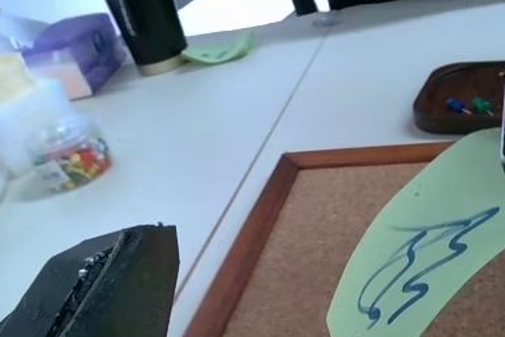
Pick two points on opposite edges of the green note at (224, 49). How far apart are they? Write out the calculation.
Actual size ≈ 8.1 cm
Opposite edges: (187, 59), (253, 43)
Apparent size = sqrt((253 - 187)^2 + (59 - 43)^2) = 68 px
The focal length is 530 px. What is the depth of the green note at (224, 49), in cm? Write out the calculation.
Distance = focal length * actual size / apparent size = 530 * 8.1 / 68 = 63.1 cm
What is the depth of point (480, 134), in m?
0.129
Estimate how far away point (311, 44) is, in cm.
58.3
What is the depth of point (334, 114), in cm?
41.5
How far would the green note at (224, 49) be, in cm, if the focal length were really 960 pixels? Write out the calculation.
Distance = focal length * actual size / apparent size = 960 * 8.1 / 68 = 114.4 cm
